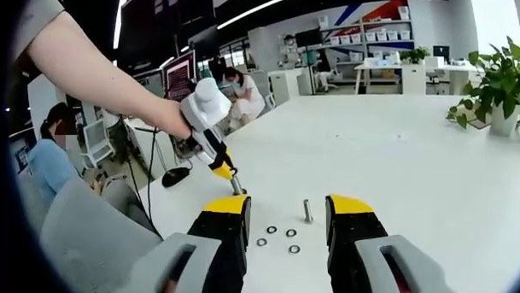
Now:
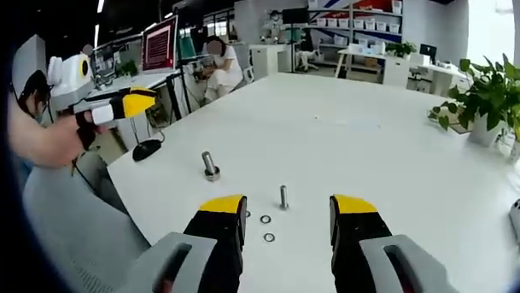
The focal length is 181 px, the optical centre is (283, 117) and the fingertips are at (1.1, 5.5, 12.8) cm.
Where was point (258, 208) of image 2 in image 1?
[284, 222]
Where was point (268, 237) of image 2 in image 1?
[293, 249]
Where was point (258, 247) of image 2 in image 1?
[282, 258]
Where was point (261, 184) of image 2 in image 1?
[286, 200]
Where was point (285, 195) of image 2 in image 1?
[309, 208]
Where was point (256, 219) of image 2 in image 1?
[282, 232]
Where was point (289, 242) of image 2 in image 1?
[312, 253]
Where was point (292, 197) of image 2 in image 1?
[316, 211]
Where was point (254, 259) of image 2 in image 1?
[279, 269]
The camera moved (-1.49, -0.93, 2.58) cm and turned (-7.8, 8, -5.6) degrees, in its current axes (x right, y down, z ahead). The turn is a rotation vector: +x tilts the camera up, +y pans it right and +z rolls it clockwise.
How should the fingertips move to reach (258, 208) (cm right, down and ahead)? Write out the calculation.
Same point in image 1: (284, 222)
Lens distortion: too large to triangulate
Depth ~ 31.2 cm
Right of the camera ~ -4.7 cm
Down from the camera ~ 17.4 cm
From the fingertips = (right, down, depth) - fingertips = (-4.7, 17.4, 31.2) - (1.1, 5.5, 12.8) = (-5.8, 11.9, 18.4) cm
Is that point where the fingertips would close? no
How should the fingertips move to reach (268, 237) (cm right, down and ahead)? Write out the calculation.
Same point in image 1: (293, 249)
Lens distortion: too large to triangulate
Depth ~ 25.4 cm
Right of the camera ~ -2.4 cm
Down from the camera ~ 20.2 cm
From the fingertips = (right, down, depth) - fingertips = (-2.4, 20.2, 25.4) - (1.1, 5.5, 12.8) = (-3.5, 14.7, 12.6) cm
Is that point where the fingertips would close? no
